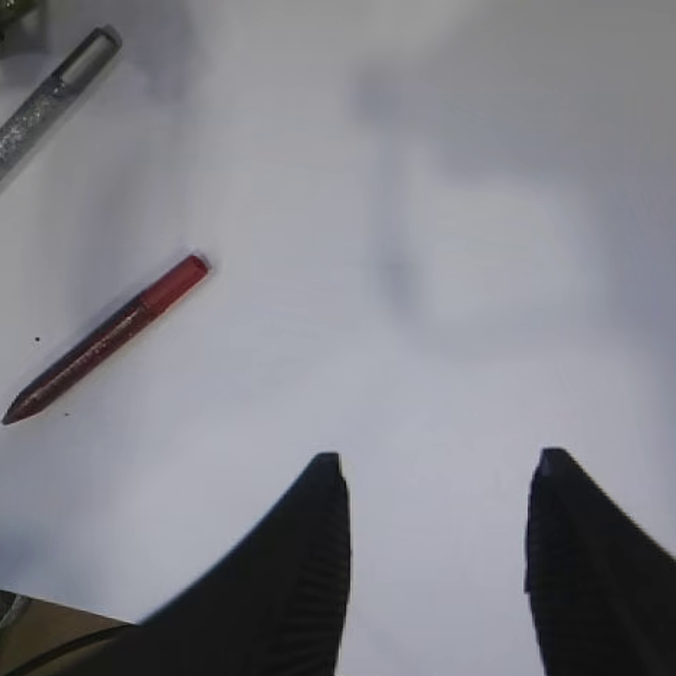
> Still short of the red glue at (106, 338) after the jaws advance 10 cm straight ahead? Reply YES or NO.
YES
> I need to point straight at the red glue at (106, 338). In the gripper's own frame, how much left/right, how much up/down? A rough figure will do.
16 cm left / 8 cm down
